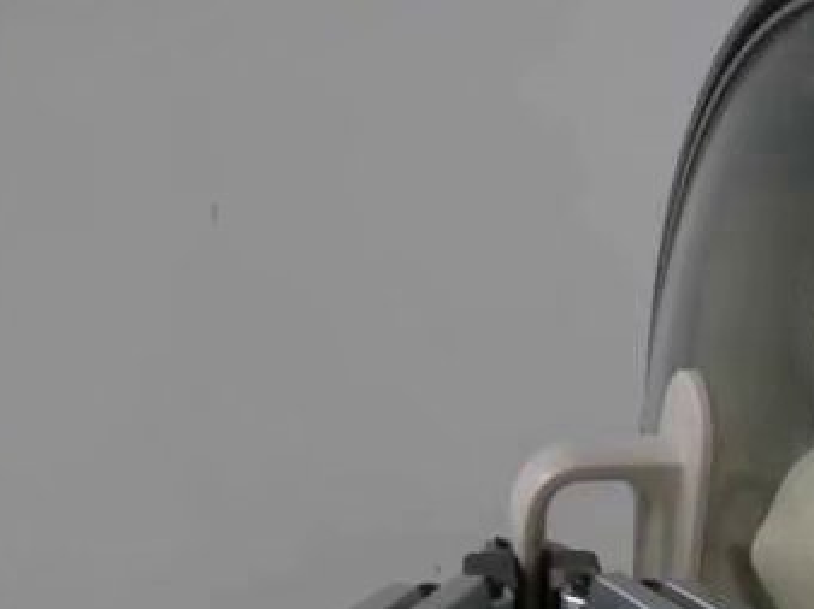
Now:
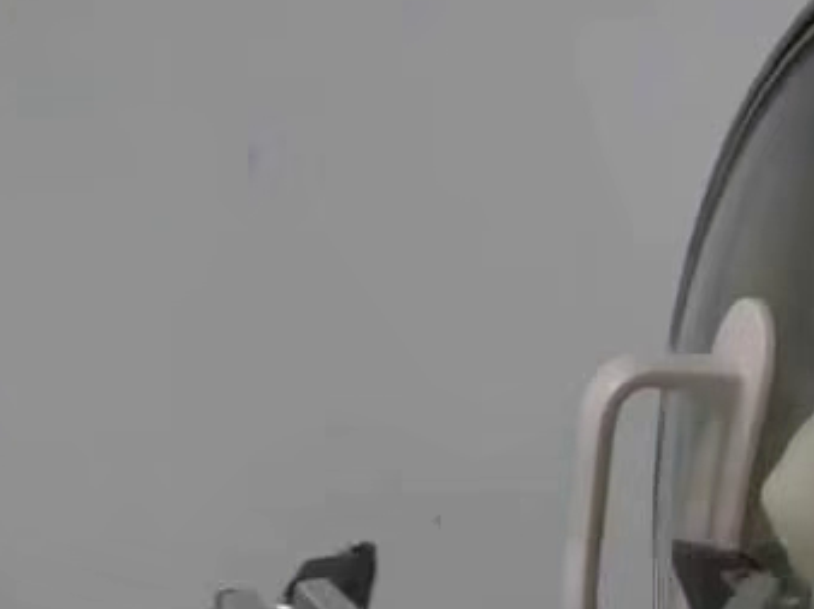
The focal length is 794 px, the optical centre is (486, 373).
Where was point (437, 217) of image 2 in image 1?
[415, 254]
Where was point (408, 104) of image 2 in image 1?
[373, 140]
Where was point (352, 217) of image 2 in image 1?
[328, 263]
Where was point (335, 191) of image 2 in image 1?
[309, 238]
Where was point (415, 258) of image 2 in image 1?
[396, 299]
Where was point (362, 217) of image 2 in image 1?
[338, 262]
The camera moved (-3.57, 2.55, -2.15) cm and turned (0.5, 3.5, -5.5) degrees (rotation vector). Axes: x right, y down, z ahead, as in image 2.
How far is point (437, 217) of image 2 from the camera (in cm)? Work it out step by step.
Same point in image 1: (415, 254)
Lens distortion: small
Corrected for the turn = (415, 254) rotated by (-0.5, -3.5, 5.5) degrees = (377, 252)
Parallax in x = 377 - 437 = -60 px
Pixels from centre = 377 - 486 = -109 px
Depth = (focal length × move right - pixels from centre × move ahead) / parallax = (794 × (-3.57) - (-109) × (-2.15)) / (-60) = (-2834.58 - 234.35) / (-60) = -3068.93 / (-60) = 51.1 cm
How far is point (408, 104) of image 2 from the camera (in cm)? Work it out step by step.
Same point in image 1: (373, 140)
Lens distortion: small
Corrected for the turn = (373, 140) rotated by (-0.5, -3.5, 5.5) degrees = (346, 133)
Parallax in x = 346 - 408 = -62 px
Pixels from centre = 346 - 486 = -140 px
Depth = (focal length × move right - pixels from centre × move ahead) / parallax = (794 × (-3.57) - (-140) × (-2.15)) / (-62) = (-2834.58 - 301) / (-62) = -3135.58 / (-62) = 50.6 cm
